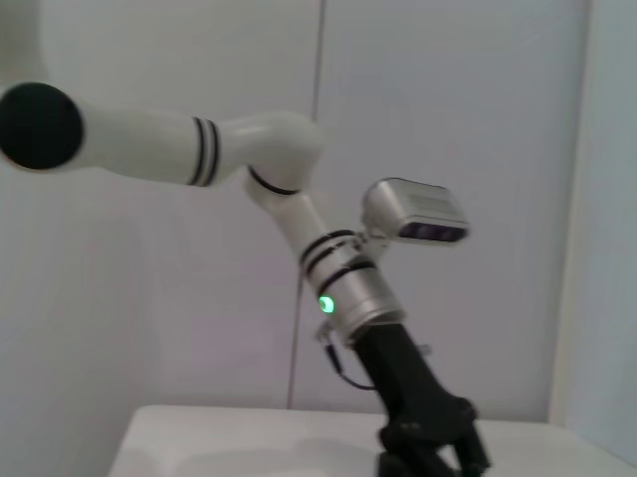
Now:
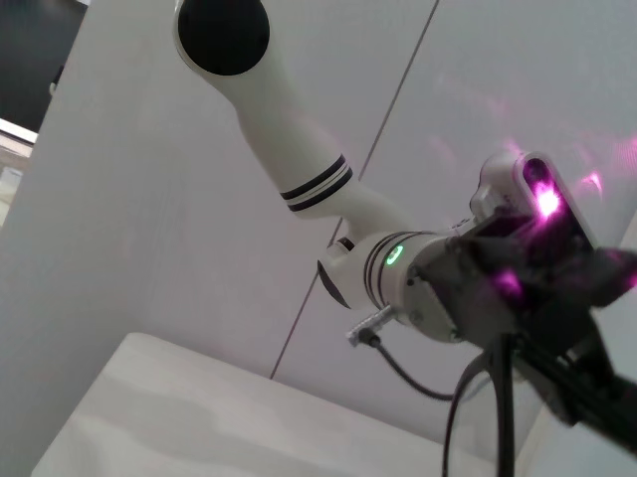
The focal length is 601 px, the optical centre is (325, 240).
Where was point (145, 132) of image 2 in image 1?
[94, 212]
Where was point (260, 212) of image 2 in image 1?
[228, 252]
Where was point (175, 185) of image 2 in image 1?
[138, 252]
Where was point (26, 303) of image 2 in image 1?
[31, 411]
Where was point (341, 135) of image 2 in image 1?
hidden
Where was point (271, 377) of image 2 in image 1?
[288, 406]
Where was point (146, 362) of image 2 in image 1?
[160, 431]
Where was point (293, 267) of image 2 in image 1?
[276, 295]
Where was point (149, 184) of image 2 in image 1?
[113, 259]
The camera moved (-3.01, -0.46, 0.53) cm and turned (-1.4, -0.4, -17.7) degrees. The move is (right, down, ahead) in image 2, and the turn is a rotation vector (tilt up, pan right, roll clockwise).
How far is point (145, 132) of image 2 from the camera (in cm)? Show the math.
Match in image 1: (94, 212)
Lens distortion: small
Corrected for the turn = (94, 212) rotated by (1.4, 0.4, 17.7) degrees = (120, 129)
Disparity in x = 120 - 145 = -25 px
Pixels from centre = 120 - 325 = -205 px
Depth = (focal length * move right - pixels from centre * move ahead) / disparity = (601 * (-3.01) - (-205) * 0.53) / (-25) = (-1809.01 - (-108.65)) / (-25) = -1700.36 / (-25) = 68.0 cm
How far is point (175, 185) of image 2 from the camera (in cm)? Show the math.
Match in image 1: (138, 252)
Lens distortion: small
Corrected for the turn = (138, 252) rotated by (1.4, 0.4, 17.7) degrees = (150, 181)
Disparity in x = 150 - 175 = -25 px
Pixels from centre = 150 - 325 = -175 px
Depth = (focal length * move right - pixels from centre * move ahead) / disparity = (601 * (-3.01) - (-175) * 0.53) / (-25) = (-1809.01 - (-92.75)) / (-25) = -1716.26 / (-25) = 68.7 cm
